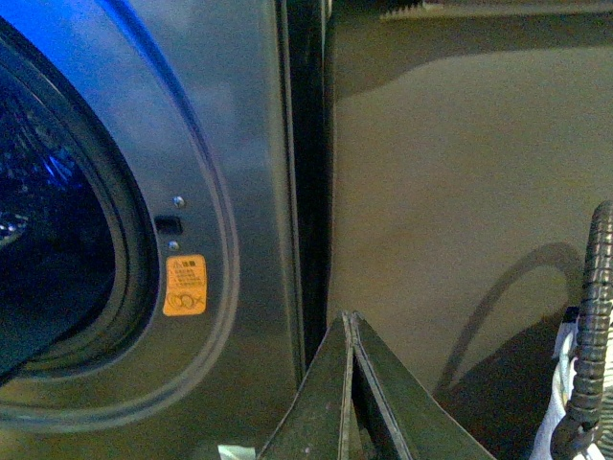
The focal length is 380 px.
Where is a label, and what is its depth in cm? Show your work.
Pixel: (185, 285)
Edges: (166, 285), (207, 285)
Size in the image = 207 - 166 = 41 px
Physical size ~ 3.5 cm
Distance from the camera = focal length * physical size / size in the image = 380 * 3.5 / 41 = 32.4 cm
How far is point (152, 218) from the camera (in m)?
0.27
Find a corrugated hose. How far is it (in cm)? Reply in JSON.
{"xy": [594, 307], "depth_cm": 17.1}
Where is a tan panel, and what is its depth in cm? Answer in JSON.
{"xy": [460, 192], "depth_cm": 26.3}
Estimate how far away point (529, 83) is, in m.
0.22
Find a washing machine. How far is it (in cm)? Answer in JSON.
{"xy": [249, 192], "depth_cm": 25.2}
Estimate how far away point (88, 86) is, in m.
0.22
